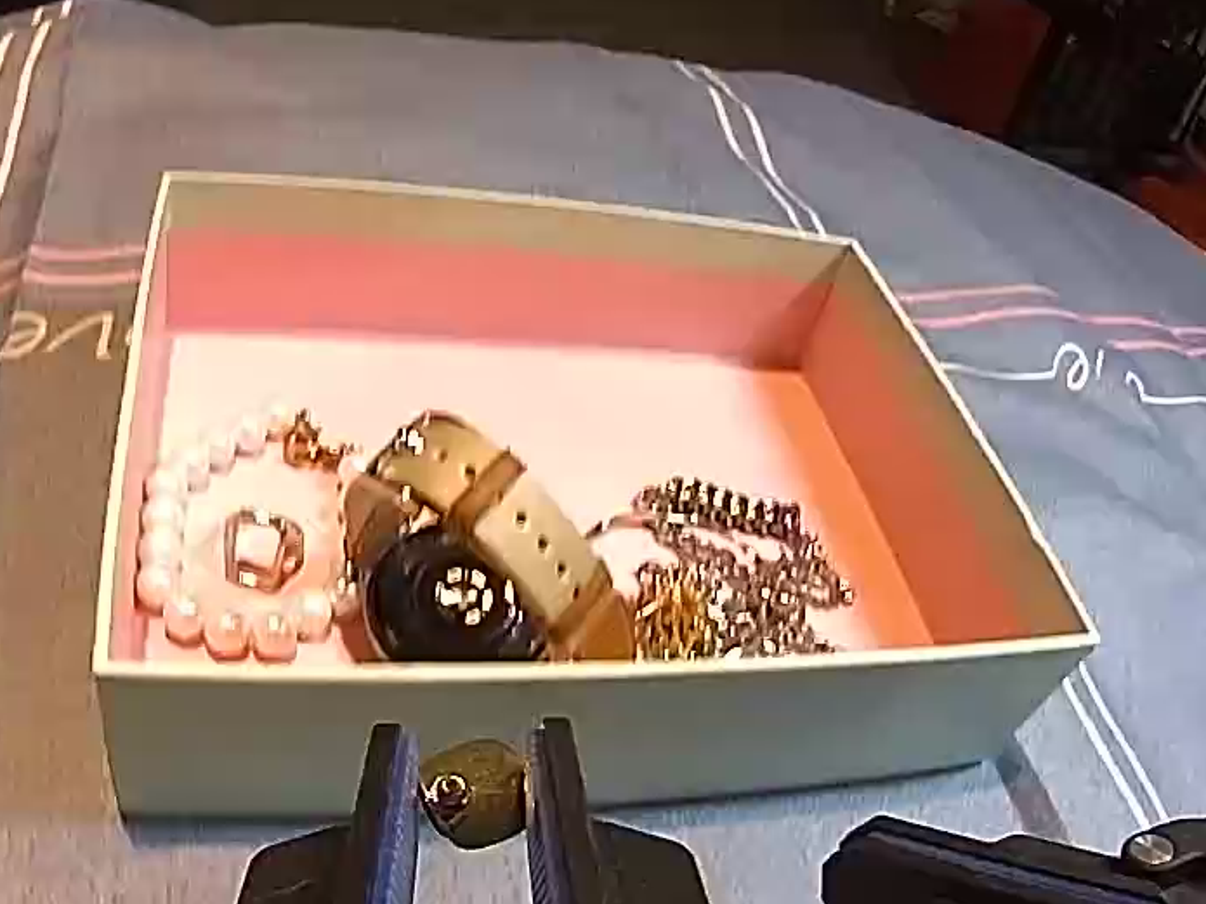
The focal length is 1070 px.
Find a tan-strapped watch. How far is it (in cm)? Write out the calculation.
Location: (441, 474)
Edges: (358, 475), (611, 581)
Size in the image = √((611 − 358)² + (581 − 475)²) = 274 px
Real size ≈ 4.9 cm
Distance = focal length × real size ÷ size in the image = 1070 × 4.9 ÷ 274 = 19.1 cm
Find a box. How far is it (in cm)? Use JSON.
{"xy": [625, 349], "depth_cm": 31.6}
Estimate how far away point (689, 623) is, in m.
0.243
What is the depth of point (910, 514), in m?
0.271
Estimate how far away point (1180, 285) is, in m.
0.460
